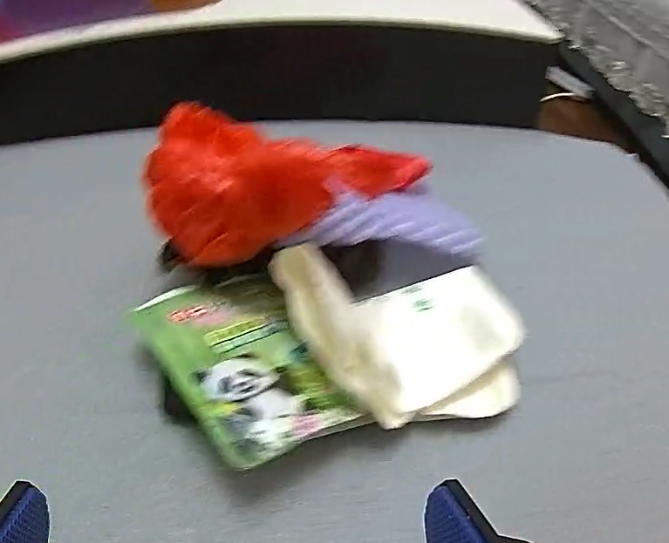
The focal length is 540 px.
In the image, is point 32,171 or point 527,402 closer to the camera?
point 527,402

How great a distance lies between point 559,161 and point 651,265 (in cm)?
12.8

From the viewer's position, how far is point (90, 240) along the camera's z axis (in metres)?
0.345

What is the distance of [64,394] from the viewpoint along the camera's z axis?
0.258 meters

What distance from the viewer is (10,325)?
0.290 m

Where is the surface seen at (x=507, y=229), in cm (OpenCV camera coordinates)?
(12.4, -3.2, 36.9)

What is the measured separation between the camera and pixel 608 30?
1.061 meters

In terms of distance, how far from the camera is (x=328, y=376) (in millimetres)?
244

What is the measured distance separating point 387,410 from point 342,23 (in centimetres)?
30.7

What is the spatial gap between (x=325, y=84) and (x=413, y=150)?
0.090 m

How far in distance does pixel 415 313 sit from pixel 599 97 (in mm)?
1186

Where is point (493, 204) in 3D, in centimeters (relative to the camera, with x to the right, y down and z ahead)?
(12.0, -5.2, 38.9)

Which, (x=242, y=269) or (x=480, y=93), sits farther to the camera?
(x=480, y=93)

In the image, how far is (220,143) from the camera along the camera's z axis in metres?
0.259

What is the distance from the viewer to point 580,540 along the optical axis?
217 mm

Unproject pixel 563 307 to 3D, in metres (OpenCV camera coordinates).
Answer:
(0.148, 0.019, 0.322)

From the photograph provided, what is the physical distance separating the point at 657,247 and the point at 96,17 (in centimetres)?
49.9

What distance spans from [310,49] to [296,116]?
0.209ft

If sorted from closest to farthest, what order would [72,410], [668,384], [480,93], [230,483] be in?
[230,483] < [72,410] < [668,384] < [480,93]

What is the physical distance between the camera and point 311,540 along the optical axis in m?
0.215

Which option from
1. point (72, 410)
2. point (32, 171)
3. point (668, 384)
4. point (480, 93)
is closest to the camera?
point (72, 410)

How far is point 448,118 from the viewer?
1.513 feet
